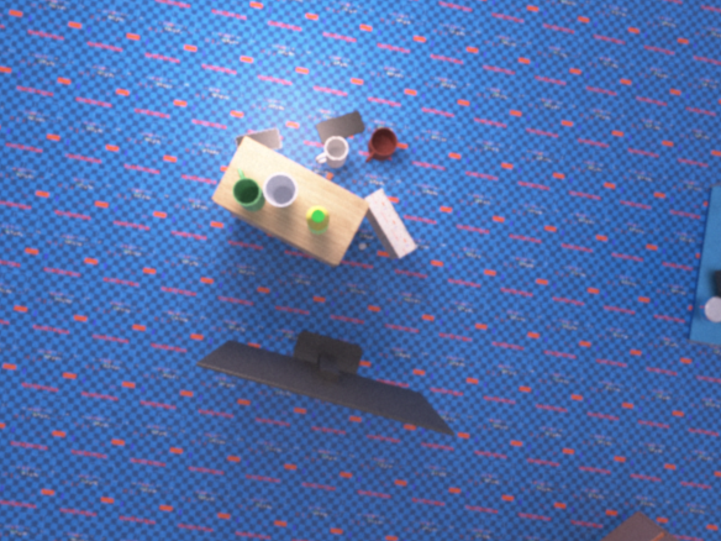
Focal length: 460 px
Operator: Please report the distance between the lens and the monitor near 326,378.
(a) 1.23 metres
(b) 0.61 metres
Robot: a
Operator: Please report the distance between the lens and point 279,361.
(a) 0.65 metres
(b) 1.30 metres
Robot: b
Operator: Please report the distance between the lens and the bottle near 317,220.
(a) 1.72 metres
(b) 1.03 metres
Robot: b
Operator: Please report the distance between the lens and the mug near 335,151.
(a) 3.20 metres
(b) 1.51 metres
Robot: b
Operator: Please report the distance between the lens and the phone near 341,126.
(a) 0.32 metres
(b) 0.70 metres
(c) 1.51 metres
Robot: c
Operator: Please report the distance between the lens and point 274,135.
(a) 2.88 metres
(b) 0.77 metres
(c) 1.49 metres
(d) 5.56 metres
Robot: c
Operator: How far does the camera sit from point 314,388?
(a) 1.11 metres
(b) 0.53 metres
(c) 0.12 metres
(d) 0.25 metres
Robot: a
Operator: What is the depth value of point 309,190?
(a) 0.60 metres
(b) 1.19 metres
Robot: b
